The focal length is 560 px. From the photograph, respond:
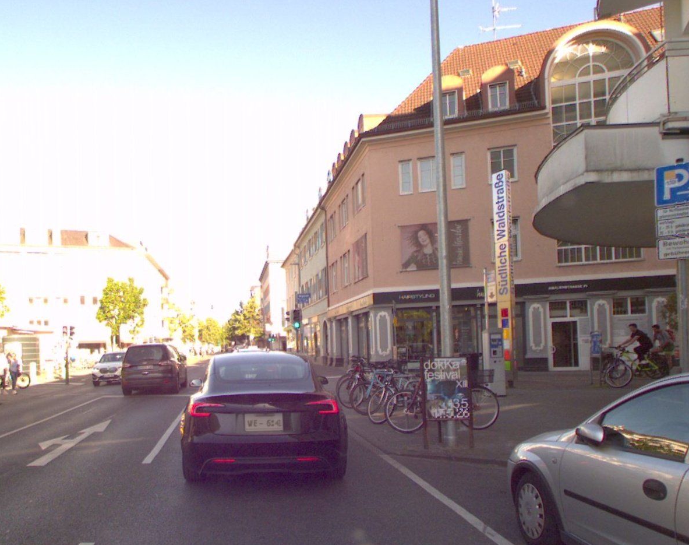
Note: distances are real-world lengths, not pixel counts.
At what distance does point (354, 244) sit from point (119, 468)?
25358mm

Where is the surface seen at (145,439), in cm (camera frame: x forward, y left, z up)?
(863, 329, -270)

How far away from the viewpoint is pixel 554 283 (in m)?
26.3

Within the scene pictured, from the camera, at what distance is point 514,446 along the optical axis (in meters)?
4.78

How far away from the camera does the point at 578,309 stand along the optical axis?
26549 mm

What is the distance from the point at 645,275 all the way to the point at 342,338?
16.9 m

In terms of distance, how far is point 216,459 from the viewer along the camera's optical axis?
202 inches

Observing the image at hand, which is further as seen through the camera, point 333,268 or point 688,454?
point 333,268

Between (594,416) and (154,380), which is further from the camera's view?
(154,380)

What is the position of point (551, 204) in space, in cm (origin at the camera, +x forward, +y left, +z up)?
(1061, -330, 106)

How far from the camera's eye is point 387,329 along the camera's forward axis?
27175mm

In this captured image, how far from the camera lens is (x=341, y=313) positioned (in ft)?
114

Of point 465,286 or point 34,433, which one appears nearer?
point 34,433

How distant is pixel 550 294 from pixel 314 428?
73.7ft

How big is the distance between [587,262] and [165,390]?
1850cm

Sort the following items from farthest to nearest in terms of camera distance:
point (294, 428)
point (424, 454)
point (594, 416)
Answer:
point (424, 454)
point (294, 428)
point (594, 416)

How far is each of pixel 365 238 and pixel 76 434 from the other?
2118cm

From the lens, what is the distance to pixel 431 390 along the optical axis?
8226 millimetres

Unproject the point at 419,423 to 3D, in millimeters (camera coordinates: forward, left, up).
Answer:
(9536, -1149, -2482)

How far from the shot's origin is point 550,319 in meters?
26.4

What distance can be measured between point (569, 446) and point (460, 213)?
24.0 m

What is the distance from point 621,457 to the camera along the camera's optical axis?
343cm

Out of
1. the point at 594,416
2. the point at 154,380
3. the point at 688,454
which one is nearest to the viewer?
the point at 688,454
